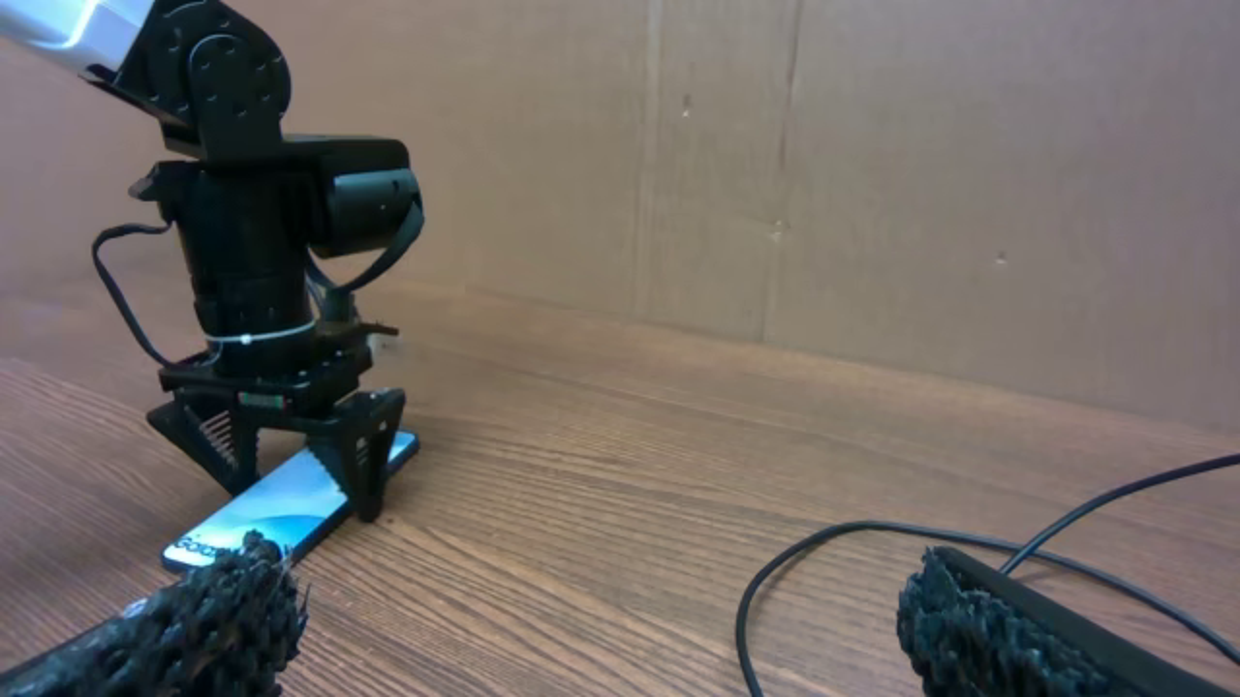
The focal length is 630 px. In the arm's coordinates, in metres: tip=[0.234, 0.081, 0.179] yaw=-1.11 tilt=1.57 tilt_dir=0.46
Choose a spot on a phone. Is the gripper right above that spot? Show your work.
Phone: at (295, 504)
Where the gripper would land: below the image
Error right in the image ≈ -0.201 m
Error up in the image ≈ 0.241 m
Image right, in the arm's axes = (cos(yaw), sin(yaw)) = (cos(-1.11), sin(-1.11)) = (0.445, -0.896)
Image up, in the arm's axes = (-sin(yaw), cos(yaw)) = (0.896, 0.445)
Move = error right × image right + error up × image up = -0.201 × (0.445, -0.896) + 0.241 × (0.896, 0.445) = (0.126, 0.287) m
Goal = tip + move = (0.234, 0.081) + (0.126, 0.287) = (0.360, 0.368) m
Distance to move = √(0.126² + 0.287²) = 0.313 m
Lined up (within 0.02 m)? 0.313 ≥ 0.02, so no
